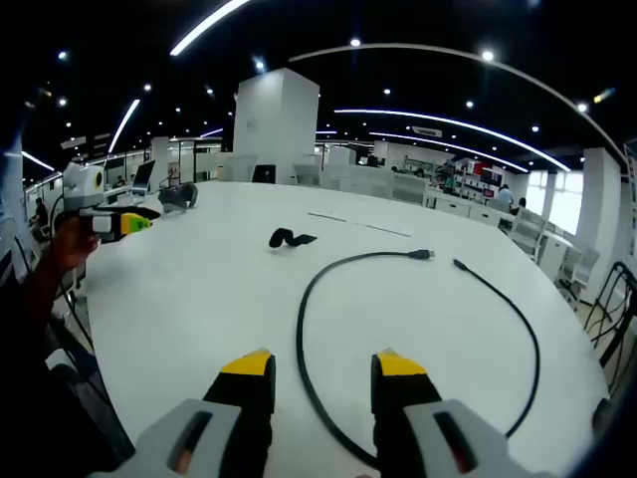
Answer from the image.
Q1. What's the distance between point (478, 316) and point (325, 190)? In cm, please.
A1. 104.9 cm.

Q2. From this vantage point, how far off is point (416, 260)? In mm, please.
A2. 355 mm.

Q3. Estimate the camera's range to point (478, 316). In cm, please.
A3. 20.7 cm.

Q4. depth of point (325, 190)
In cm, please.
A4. 114.5 cm.

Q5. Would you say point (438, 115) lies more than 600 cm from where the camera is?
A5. No.

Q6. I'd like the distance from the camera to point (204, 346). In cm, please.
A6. 15.3 cm.

